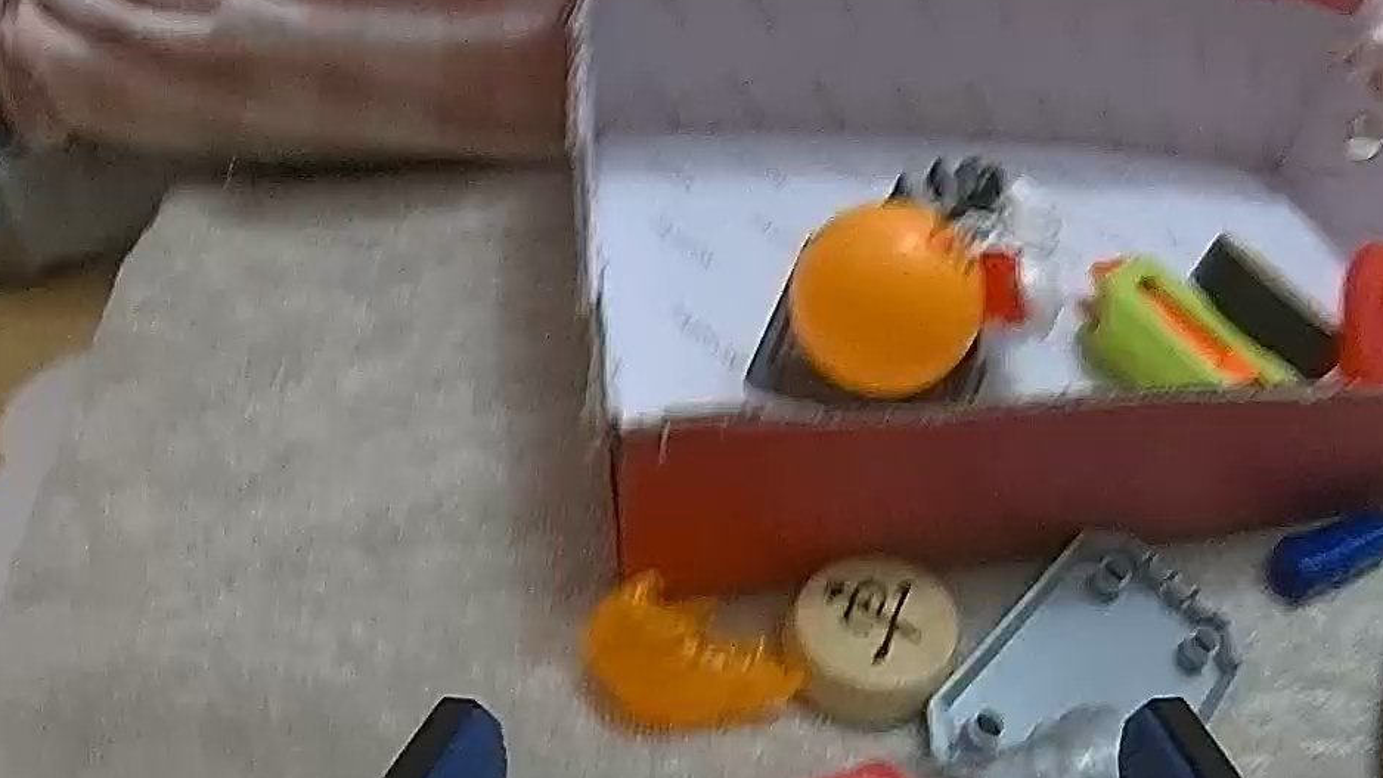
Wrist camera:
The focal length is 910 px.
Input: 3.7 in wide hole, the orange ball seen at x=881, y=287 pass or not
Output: yes
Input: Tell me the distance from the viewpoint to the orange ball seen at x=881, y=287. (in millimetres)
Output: 169 mm
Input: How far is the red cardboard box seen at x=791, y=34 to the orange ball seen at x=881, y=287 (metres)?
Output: 0.125 m
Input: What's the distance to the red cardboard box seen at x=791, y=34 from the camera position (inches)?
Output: 9.8 in
